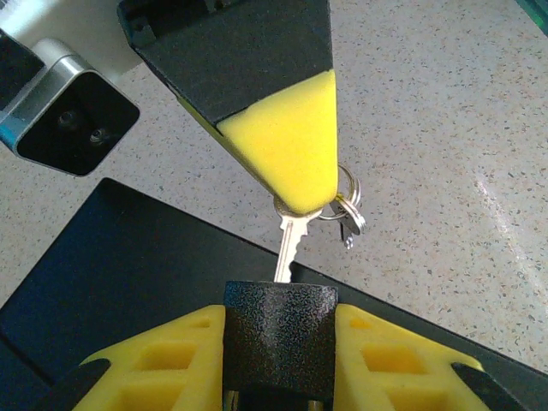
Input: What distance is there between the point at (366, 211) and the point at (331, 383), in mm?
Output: 229 millimeters
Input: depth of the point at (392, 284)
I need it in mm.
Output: 263 millimeters
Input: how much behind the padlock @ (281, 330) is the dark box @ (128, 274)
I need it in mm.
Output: 37 millimeters
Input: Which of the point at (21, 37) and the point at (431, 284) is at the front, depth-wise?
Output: the point at (21, 37)
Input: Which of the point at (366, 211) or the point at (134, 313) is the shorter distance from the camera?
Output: the point at (134, 313)
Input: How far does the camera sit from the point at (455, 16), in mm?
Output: 367 millimeters
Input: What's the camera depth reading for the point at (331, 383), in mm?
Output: 78 millimeters
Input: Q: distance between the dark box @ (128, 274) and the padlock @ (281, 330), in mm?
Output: 67 millimeters
